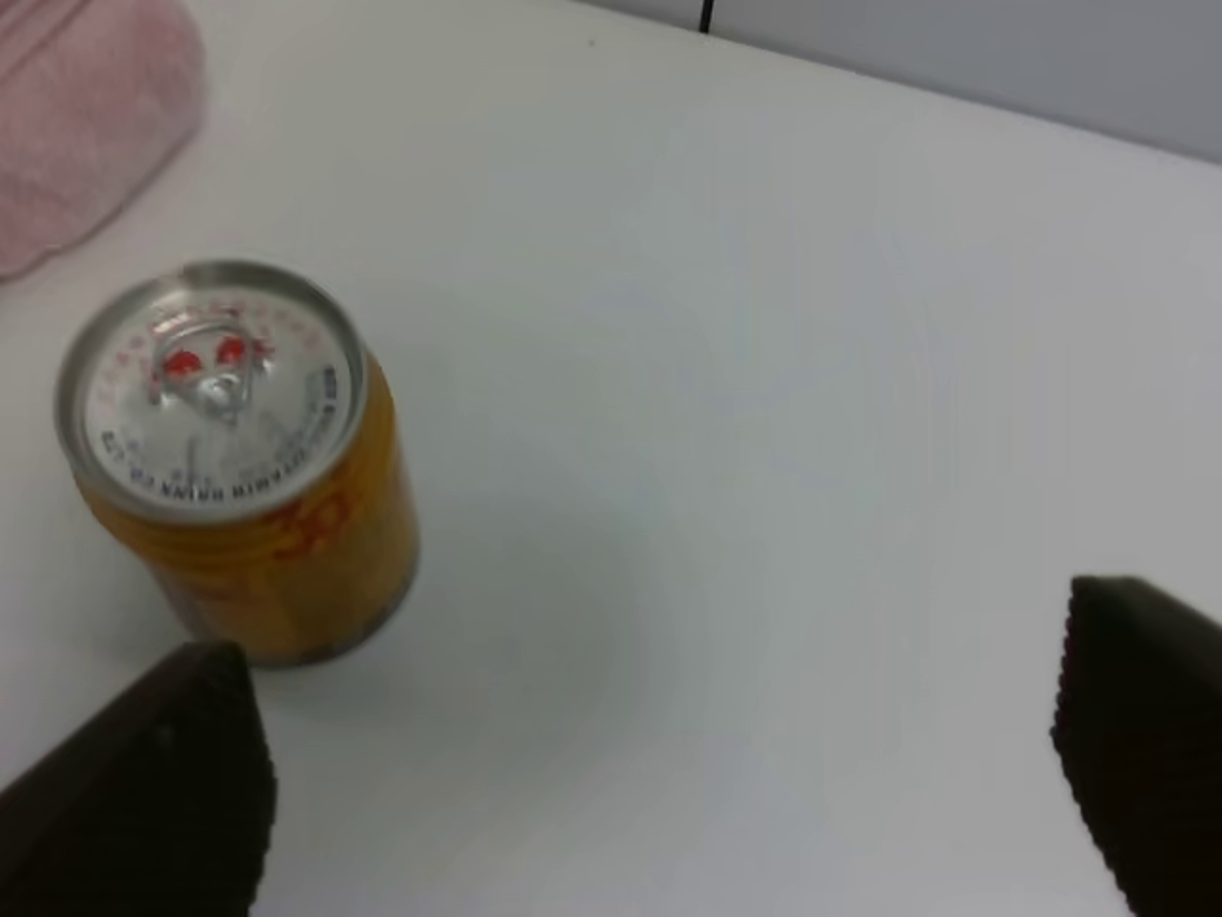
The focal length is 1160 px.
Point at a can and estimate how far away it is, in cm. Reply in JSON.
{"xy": [226, 405], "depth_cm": 22.3}
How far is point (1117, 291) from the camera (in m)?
0.364
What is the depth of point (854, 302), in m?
0.354
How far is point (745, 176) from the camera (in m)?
0.373
